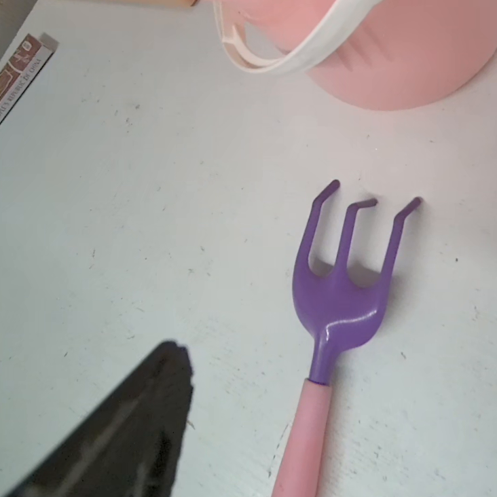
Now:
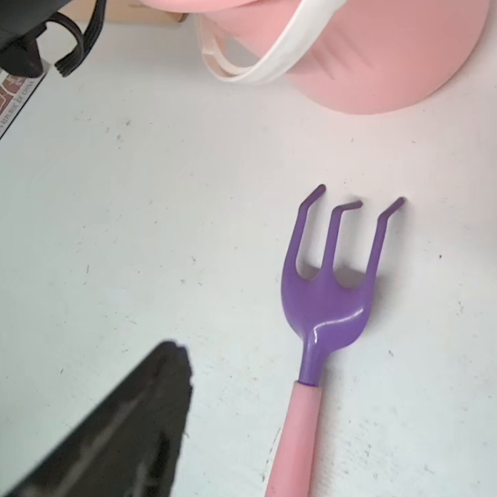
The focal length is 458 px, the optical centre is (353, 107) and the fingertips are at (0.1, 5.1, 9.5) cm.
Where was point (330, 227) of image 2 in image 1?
[345, 224]
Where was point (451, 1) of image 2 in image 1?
out of view
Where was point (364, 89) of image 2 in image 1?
[384, 84]
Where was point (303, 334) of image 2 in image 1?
[314, 331]
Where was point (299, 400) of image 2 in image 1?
[308, 398]
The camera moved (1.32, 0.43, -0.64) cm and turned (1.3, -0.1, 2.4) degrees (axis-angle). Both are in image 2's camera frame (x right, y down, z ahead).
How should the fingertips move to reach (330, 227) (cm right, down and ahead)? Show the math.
Match in image 1: (345, 224)
Lens distortion: small
Without the rotation = (345, 224) rotated by (-1.3, 0.1, -2.4) degrees = (351, 235)
Parallax in x = 351 - 330 = 21 px
Pixels from centre = 351 - 353 = -2 px
Depth = (focal length * move right - pixels from centre * move ahead) / parallax = (458 * 1.32 - (-2) * (-0.64)) / 21 = (604.56 - 1.28) / 21 = 603.28 / 21 = 28.7 cm
Right of the camera ~ -1.4 cm
Down from the camera ~ 7.0 cm
Offset = (right, down, depth) - fingertips = (-1.4, 7.0, 28.7) - (0.1, 5.1, 9.5) = (-1.5, 1.9, 19.2) cm
If I closed now, would that point be between the fingertips? no
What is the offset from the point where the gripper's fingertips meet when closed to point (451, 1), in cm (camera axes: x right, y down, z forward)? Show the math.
Match in image 1: out of view, so can't triangulate
Depth ~ 26.7 cm
Right of the camera ~ 5.7 cm
Down from the camera ~ -5.8 cm
Offset = (right, down, depth) - fingertips = (5.7, -5.8, 26.7) - (0.1, 5.1, 9.5) = (5.6, -10.9, 17.2) cm
If I closed now, would that point be between the fingertips? no
